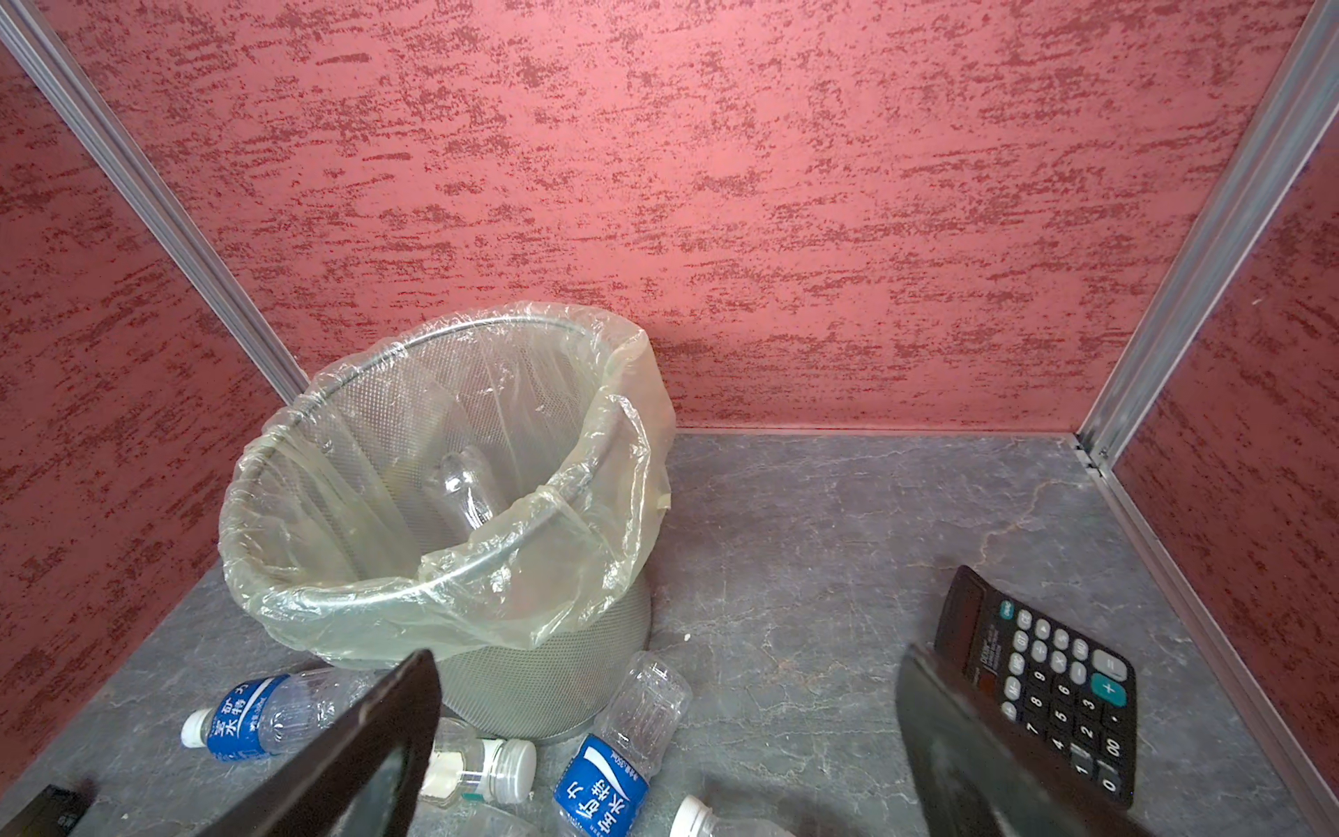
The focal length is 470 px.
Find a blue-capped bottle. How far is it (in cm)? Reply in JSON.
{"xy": [602, 786], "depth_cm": 34.6}
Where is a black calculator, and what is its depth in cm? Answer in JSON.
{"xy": [1057, 681], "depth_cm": 38.8}
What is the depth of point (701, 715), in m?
0.43
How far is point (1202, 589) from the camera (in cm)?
47.9
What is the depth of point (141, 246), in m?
0.61
